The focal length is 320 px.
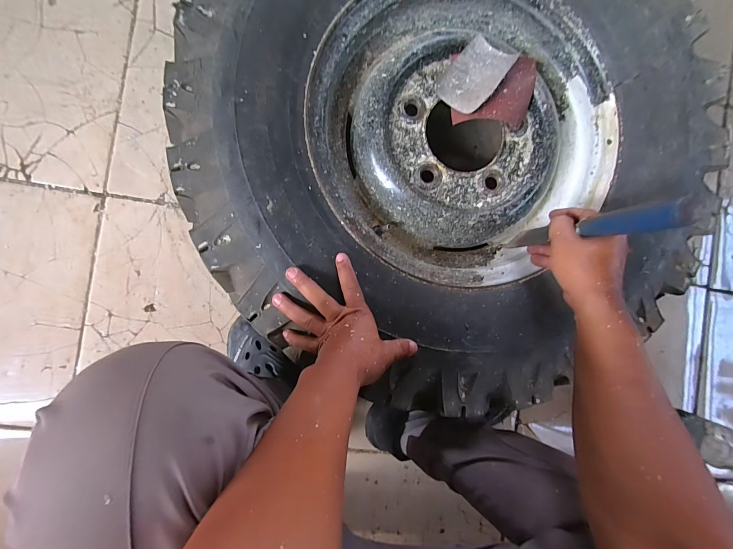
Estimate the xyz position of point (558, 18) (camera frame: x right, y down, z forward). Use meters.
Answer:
(0.276, -0.368, 0.470)

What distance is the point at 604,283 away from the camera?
316 mm

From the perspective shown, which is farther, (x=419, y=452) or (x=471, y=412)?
(x=419, y=452)

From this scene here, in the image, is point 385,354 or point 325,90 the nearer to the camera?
point 385,354

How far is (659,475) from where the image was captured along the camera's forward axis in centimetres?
23.9

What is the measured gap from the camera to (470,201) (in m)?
0.473

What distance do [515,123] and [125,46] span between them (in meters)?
0.664

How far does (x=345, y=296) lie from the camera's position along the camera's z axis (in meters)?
0.378

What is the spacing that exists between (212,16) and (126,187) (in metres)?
0.330

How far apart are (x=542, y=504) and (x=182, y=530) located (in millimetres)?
372

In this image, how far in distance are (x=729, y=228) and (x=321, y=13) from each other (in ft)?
3.088

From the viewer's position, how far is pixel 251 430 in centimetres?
21.4

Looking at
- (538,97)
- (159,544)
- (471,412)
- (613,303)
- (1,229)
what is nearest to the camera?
(159,544)

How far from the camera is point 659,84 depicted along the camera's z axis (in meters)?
0.449

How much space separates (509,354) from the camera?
16.34 inches

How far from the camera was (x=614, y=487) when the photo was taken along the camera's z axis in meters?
0.257

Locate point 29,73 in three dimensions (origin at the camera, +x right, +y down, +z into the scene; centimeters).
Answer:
(-55.8, -33.4, 54.0)

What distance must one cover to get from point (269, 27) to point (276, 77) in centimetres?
5.6

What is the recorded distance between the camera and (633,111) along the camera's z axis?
460 millimetres

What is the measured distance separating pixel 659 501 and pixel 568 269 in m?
0.201

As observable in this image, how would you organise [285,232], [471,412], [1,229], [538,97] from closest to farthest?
[285,232]
[471,412]
[538,97]
[1,229]

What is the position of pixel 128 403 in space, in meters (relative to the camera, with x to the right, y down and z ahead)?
(-0.124, 0.067, 0.167)

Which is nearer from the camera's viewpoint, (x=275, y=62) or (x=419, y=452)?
(x=275, y=62)
